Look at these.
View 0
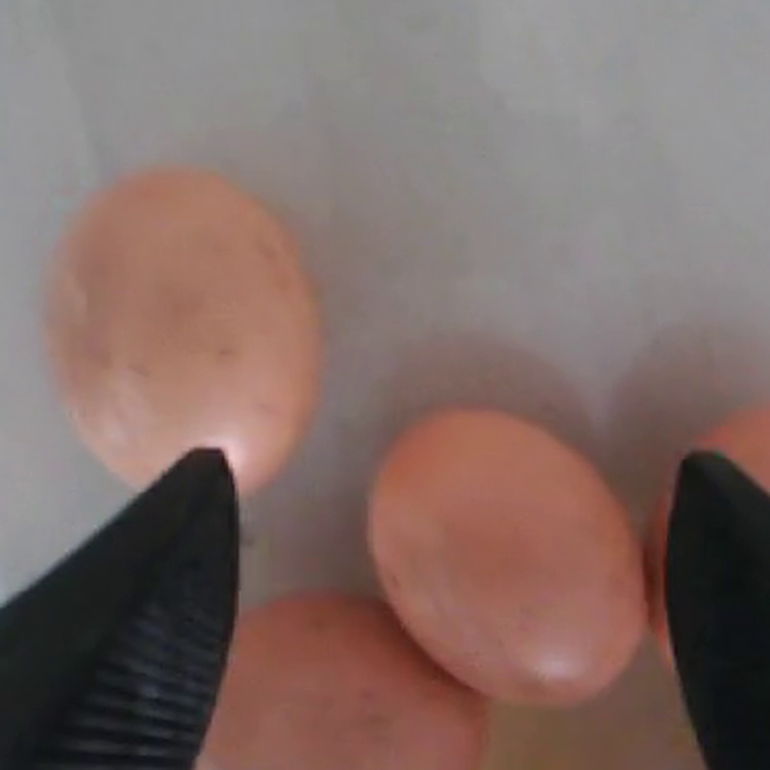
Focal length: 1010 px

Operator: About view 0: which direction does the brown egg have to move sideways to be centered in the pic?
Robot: left
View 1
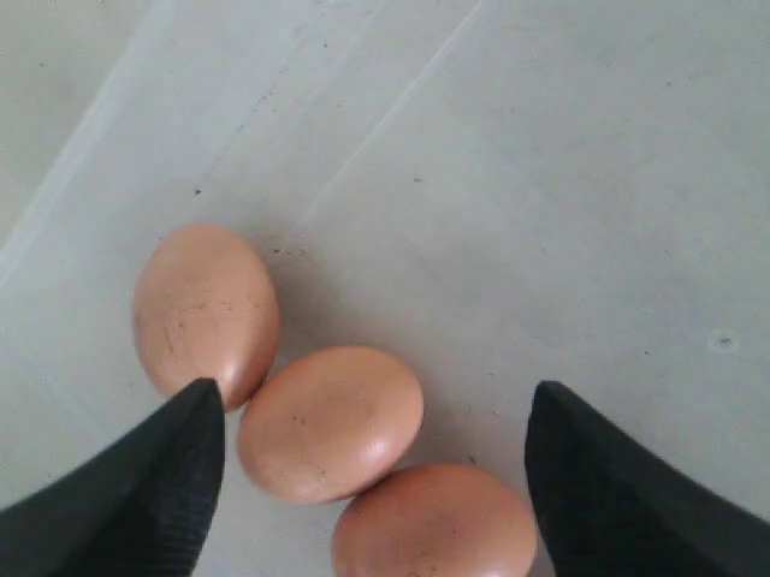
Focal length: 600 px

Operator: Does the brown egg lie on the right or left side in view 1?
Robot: left
